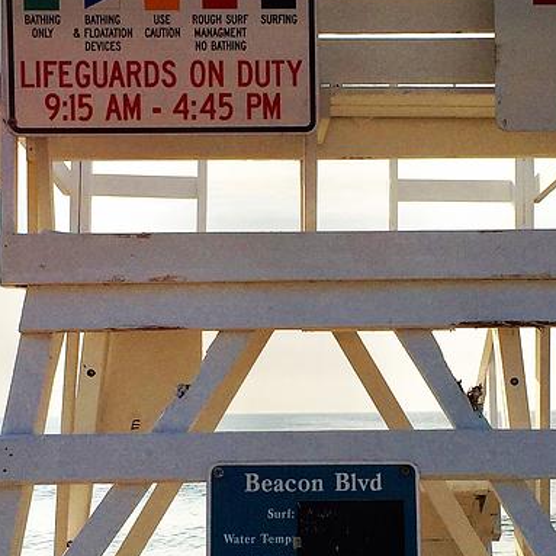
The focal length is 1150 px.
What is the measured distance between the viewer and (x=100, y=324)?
3.77 metres

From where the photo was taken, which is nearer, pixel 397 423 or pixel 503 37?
pixel 503 37

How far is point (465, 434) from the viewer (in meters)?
3.62

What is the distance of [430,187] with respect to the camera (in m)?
6.56

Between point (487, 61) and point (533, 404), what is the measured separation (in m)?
2.13

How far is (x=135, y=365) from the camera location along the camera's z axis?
203 inches

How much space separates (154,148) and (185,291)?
82 centimetres

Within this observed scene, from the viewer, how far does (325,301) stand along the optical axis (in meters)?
3.75

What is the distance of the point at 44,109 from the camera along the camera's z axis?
12.7 feet

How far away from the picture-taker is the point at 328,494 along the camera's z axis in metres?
3.60

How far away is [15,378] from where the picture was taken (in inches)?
149

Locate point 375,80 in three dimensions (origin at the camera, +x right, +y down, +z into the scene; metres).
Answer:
(0.33, -0.67, 3.96)

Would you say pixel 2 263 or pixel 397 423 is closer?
pixel 2 263

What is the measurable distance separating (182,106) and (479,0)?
1.08 metres

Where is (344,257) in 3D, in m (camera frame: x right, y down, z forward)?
(0.22, -0.06, 3.74)

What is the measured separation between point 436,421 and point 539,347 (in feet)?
190

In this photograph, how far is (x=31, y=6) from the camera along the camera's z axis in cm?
387

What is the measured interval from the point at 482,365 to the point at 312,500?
11.2 ft

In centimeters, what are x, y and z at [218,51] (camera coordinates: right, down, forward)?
(-19, -74, 385)

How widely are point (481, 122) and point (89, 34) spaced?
178cm
